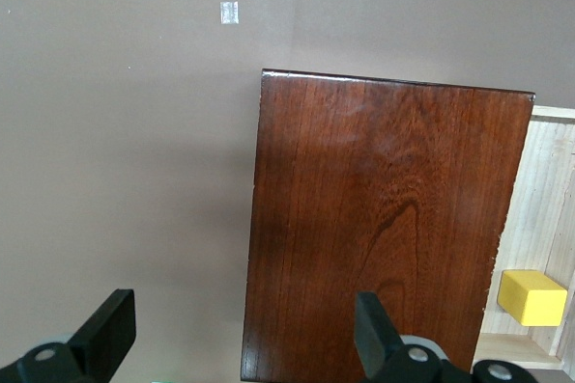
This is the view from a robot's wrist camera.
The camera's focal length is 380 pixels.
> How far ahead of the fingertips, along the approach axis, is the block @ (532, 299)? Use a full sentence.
Only counting the approach direction, the block @ (532, 299) is forward of the fingertip plane by 27.2 centimeters.
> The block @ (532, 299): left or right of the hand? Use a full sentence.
In this image, the block @ (532, 299) sits on the gripper's right.
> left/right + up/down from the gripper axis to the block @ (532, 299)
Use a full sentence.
Aligning the claw with the block @ (532, 299) in the gripper frame takes 32.7 centimeters to the right and 13.1 centimeters down.
